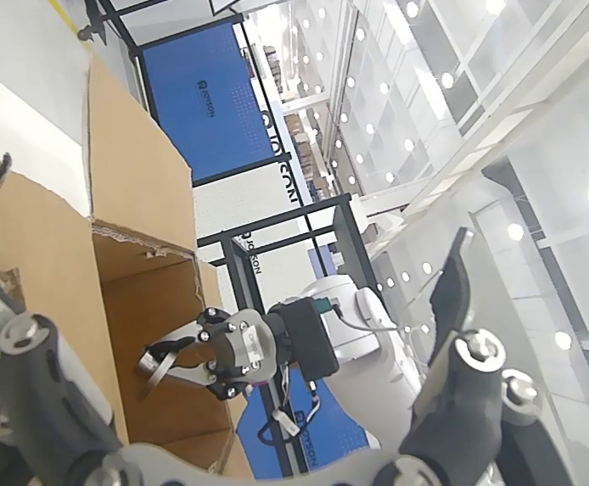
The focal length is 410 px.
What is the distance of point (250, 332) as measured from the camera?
1.382 ft

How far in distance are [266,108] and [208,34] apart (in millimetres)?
944

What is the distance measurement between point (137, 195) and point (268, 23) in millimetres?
5021

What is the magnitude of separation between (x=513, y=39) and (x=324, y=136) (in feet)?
8.14

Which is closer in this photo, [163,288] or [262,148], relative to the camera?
[163,288]

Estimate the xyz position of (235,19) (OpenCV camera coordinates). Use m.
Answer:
(-0.527, -2.021, 3.502)

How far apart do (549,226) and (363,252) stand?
16.406ft

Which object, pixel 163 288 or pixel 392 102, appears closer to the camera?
pixel 163 288

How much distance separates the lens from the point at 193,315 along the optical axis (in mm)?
527

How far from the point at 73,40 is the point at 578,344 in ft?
19.95

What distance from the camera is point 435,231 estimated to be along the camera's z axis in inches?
244.61

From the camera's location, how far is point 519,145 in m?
5.22

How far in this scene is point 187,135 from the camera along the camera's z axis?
3.32 metres

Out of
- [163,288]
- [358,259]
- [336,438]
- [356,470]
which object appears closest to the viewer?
[356,470]

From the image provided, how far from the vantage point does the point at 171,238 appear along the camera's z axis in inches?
16.39

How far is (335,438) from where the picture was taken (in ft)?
9.82

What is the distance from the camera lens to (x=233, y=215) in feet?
10.46

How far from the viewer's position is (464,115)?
17.473 feet

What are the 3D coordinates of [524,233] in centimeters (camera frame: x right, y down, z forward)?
(299.4, -12.5, 547.8)

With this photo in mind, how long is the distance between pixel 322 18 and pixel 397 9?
94.1 centimetres

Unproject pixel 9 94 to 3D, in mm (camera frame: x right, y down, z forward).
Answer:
(-351, -182, 455)

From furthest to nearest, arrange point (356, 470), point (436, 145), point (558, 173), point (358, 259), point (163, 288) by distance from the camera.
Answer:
1. point (436, 145)
2. point (558, 173)
3. point (358, 259)
4. point (163, 288)
5. point (356, 470)

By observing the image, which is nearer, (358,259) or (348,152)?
(358,259)
